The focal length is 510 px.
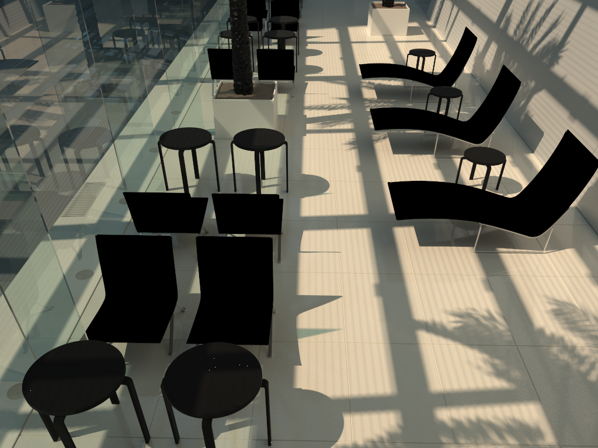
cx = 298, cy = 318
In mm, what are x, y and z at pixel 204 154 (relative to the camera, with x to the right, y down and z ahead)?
(-1504, -2615, 8122)

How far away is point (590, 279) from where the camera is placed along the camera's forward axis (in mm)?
5697

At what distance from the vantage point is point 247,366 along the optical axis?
361 cm

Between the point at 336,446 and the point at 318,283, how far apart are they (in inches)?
83.6

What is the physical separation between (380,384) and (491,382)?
3.25 ft

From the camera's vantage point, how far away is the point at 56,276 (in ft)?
12.2

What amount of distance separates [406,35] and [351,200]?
965cm

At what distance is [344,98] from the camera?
1016cm

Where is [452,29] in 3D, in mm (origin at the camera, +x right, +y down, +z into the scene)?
(4006, -7565, 13304)

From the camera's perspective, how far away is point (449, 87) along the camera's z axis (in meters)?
9.11

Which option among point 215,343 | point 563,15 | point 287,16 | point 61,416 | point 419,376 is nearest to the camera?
point 61,416

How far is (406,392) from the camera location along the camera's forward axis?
4.44 m

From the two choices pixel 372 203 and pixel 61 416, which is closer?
pixel 61 416

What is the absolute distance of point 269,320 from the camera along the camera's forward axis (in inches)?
185

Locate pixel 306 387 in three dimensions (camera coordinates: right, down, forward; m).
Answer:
(0.06, 0.60, 4.48)

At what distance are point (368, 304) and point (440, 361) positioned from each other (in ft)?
3.30

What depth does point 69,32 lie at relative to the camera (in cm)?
482

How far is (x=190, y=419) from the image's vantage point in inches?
166

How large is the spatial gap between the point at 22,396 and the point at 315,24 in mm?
14659

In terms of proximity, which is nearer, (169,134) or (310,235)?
(310,235)

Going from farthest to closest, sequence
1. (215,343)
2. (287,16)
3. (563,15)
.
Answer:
(287,16) → (563,15) → (215,343)

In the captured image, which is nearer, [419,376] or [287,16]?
[419,376]

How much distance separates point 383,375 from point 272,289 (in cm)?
134
